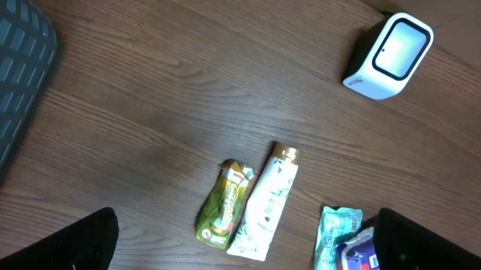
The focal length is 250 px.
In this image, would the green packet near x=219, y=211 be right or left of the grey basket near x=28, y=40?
right
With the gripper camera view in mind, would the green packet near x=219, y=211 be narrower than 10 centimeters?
Yes
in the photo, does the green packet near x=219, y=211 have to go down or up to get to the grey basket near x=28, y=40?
up
